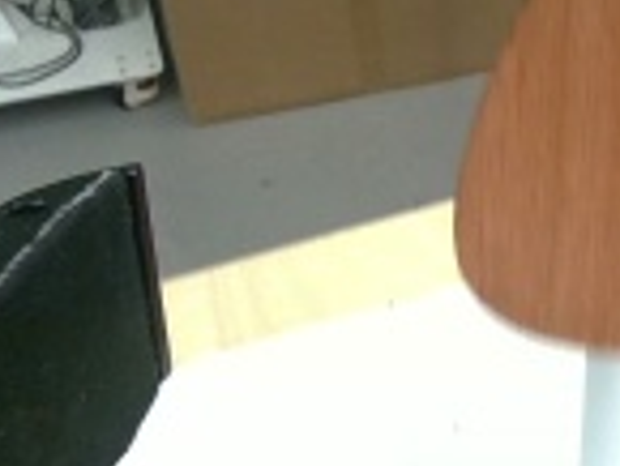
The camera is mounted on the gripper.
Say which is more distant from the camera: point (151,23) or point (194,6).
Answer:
Comparing point (194,6) and point (151,23), the more distant object is point (151,23).
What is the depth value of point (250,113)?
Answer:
The camera depth at point (250,113) is 197 centimeters.
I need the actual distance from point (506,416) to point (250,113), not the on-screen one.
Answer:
The straight-line distance between point (506,416) and point (250,113) is 156 centimeters.
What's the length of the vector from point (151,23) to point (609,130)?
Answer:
Taking depth into account, point (151,23) and point (609,130) are 201 centimeters apart.
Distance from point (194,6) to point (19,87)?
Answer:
The straight-line distance between point (19,87) and point (194,6) is 39 centimeters.
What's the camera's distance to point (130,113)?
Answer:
In this image, the depth of point (130,113) is roughly 202 centimeters.
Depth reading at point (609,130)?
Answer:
The range from the camera to point (609,130) is 20 centimeters.
